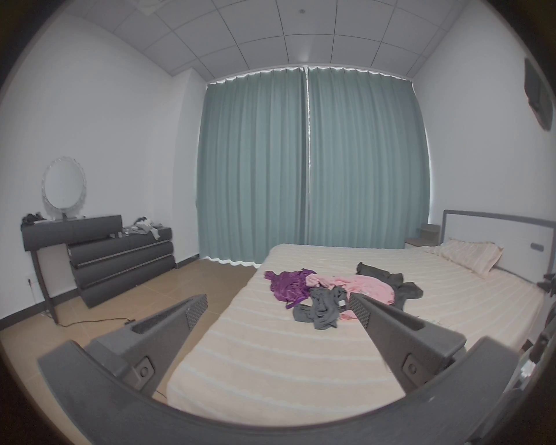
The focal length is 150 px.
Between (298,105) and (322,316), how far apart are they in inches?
87.36

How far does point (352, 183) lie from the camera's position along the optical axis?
1.661 metres

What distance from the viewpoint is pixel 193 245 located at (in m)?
2.013

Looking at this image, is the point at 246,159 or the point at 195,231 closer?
the point at 246,159

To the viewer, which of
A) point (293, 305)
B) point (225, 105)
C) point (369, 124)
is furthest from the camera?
point (225, 105)

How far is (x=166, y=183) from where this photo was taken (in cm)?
157.5

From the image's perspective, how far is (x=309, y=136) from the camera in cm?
166.6

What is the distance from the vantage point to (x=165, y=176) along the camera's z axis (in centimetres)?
156.7

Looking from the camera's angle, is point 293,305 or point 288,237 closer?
point 293,305

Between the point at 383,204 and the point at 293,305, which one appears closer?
the point at 293,305

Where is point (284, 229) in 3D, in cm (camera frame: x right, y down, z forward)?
(8.9, 7.6, 187.2)

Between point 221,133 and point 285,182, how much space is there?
3.886ft

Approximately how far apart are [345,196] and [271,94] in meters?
1.712

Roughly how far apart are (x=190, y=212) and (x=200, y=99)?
1.776m

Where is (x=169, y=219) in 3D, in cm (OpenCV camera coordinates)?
(-133.7, -4.2, 162.3)

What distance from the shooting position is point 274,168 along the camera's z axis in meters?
1.813

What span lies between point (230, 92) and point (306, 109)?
1218 mm

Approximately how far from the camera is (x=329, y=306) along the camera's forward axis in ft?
1.571

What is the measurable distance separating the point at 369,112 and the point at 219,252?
2.858 metres

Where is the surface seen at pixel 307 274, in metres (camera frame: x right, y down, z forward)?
(0.166, 0.289, 0.814)

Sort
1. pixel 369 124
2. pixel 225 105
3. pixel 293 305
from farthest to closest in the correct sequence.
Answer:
pixel 225 105
pixel 369 124
pixel 293 305

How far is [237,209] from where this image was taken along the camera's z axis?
6.452 ft

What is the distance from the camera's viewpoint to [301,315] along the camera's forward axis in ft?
1.605
